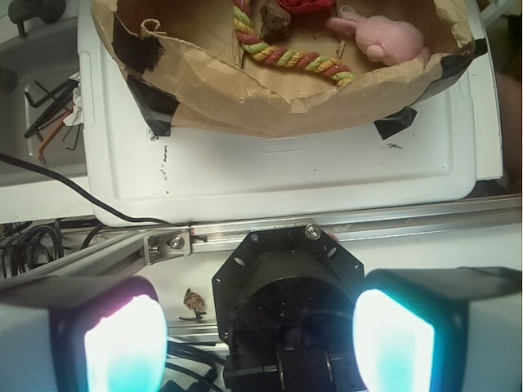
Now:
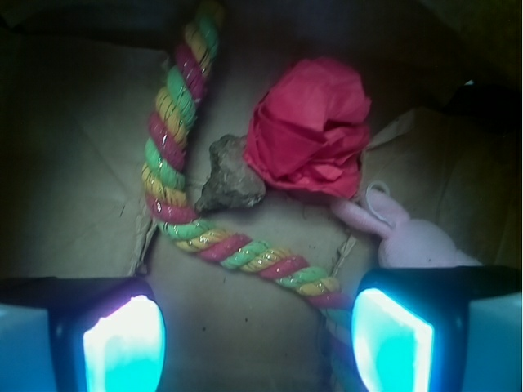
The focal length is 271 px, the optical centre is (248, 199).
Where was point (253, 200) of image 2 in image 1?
[286, 22]
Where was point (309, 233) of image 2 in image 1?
[319, 45]
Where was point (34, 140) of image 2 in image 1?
[174, 31]
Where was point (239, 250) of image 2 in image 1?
[285, 52]
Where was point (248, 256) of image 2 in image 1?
[290, 54]
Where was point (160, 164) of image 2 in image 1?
[242, 14]
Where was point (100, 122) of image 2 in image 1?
[205, 14]
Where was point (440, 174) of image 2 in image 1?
out of view
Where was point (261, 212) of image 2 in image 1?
[292, 39]
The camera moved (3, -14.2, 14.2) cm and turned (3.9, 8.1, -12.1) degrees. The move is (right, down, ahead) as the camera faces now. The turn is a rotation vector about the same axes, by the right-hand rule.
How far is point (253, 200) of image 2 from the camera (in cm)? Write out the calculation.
Same point in image 1: (286, 22)
Lens distortion: too large to triangulate
Depth by eye ≈ 11.8 cm
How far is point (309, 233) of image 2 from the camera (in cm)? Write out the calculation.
Same point in image 1: (319, 45)
Lens distortion: too large to triangulate
Depth by eye ≈ 14.6 cm
